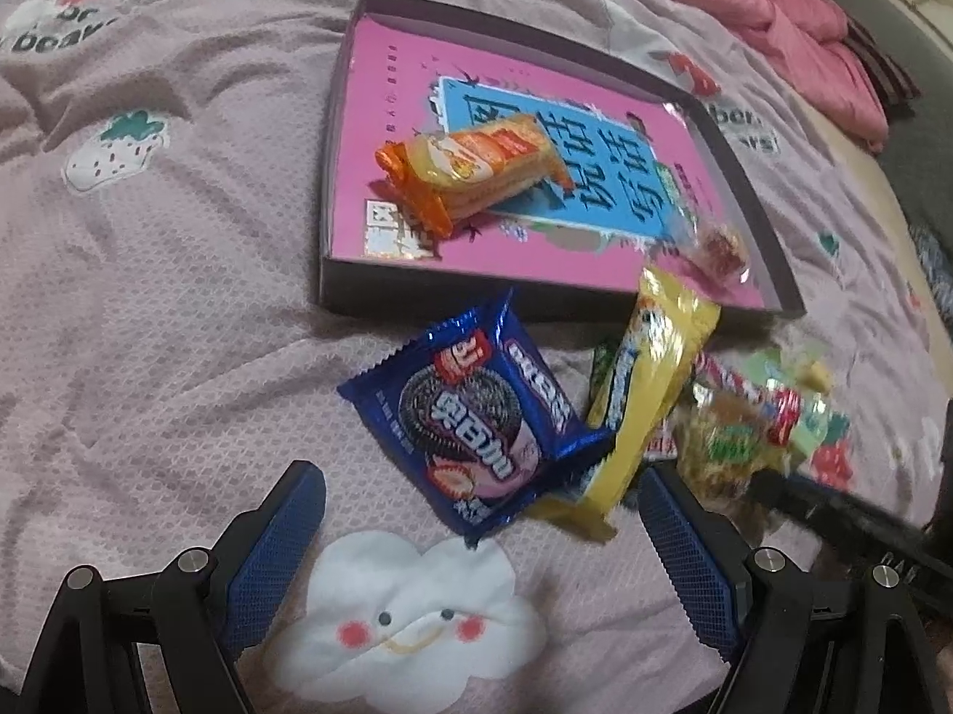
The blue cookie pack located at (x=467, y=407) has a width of 0.061 m.
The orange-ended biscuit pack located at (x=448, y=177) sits 0.175 m from the camera.
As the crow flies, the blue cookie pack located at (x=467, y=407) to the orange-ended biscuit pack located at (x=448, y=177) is 0.095 m.
